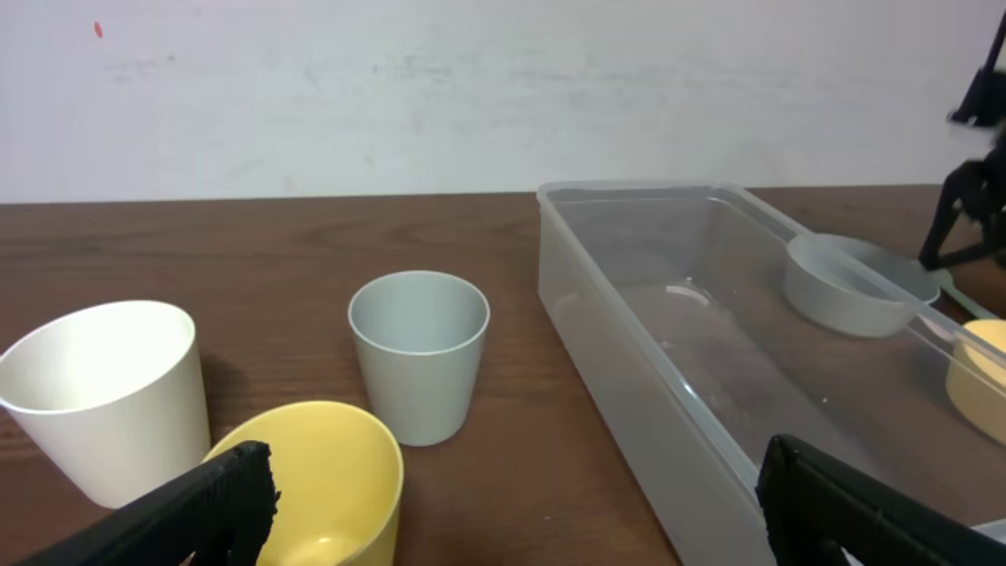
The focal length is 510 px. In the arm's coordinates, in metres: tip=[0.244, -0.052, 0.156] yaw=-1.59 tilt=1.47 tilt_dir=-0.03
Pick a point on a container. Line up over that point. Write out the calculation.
Container: pixel (714, 371)
Going straight down, the gripper lands: below the picture
Gap right in the picture ≈ 0.176 m
Gap up in the picture ≈ 0.226 m
Picture right, in the arm's axes = (cos(yaw), sin(yaw)) = (cos(-1.59), sin(-1.59)) = (-0.019, -1.000)
Picture up, in the arm's axes = (-sin(yaw), cos(yaw)) = (1.000, -0.019)
Move = gap right × picture right + gap up × picture up = 0.176 × (-0.019, -1.000) + 0.226 × (1.000, -0.019) = (0.223, -0.180) m
New position = tip + move = (0.244, -0.052) + (0.223, -0.180) = (0.467, -0.232) m
Distance to move = √(0.223² + (-0.180)²) = 0.287 m
Lined up before the move (within 0.02 m)? 0.287 ≥ 0.02, so no
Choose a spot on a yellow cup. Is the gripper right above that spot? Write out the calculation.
Yellow cup: pixel (337, 466)
Going straight down, the gripper lands: below the picture
Gap right in the picture ≈ -0.064 m
Gap up in the picture ≈ 0.090 m
Picture right, in the arm's axes = (cos(yaw), sin(yaw)) = (cos(-1.59), sin(-1.59)) = (-0.019, -1.000)
Picture up, in the arm's axes = (-sin(yaw), cos(yaw)) = (1.000, -0.019)
Move = gap right × picture right + gap up × picture up = -0.064 × (-0.019, -1.000) + 0.090 × (1.000, -0.019) = (0.091, 0.062) m
New position = tip + move = (0.244, -0.052) + (0.091, 0.062) = (0.335, 0.010) m
Distance to move = √(0.091² + 0.062²) = 0.110 m
Lined up (within 0.02 m)? 0.110 ≥ 0.02, so no
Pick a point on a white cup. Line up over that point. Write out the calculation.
White cup: pixel (110, 425)
Going straight down, the gripper lands: below the picture
Gap right in the picture ≈ -0.160 m
Gap up in the picture ≈ 0.090 m
Picture right, in the arm's axes = (cos(yaw), sin(yaw)) = (cos(-1.59), sin(-1.59)) = (-0.019, -1.000)
Picture up, in the arm's axes = (-sin(yaw), cos(yaw)) = (1.000, -0.019)
Move = gap right × picture right + gap up × picture up = -0.160 × (-0.019, -1.000) + 0.090 × (1.000, -0.019) = (0.093, 0.158) m
New position = tip + move = (0.244, -0.052) + (0.093, 0.158) = (0.337, 0.106) m
Distance to move = √(0.093² + 0.158²) = 0.183 m
Lined up before the move (within 0.02 m)? 0.183 ≥ 0.02, so no
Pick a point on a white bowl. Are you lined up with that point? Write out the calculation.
White bowl: pixel (833, 297)
Going straight down, the gripper lands: below the picture
Gap right in the picture ≈ 0.232 m
Gap up in the picture ≈ 0.220 m
Picture right, in the arm's axes = (cos(yaw), sin(yaw)) = (cos(-1.59), sin(-1.59)) = (-0.019, -1.000)
Picture up, in the arm's axes = (-sin(yaw), cos(yaw)) = (1.000, -0.019)
Move = gap right × picture right + gap up × picture up = 0.232 × (-0.019, -1.000) + 0.220 × (1.000, -0.019) = (0.216, -0.236) m
New position = tip + move = (0.244, -0.052) + (0.216, -0.236) = (0.460, -0.288) m
Distance to move = √(0.216² + (-0.236)²) = 0.320 m
Lined up (within 0.02 m)? 0.320 ≥ 0.02, so no
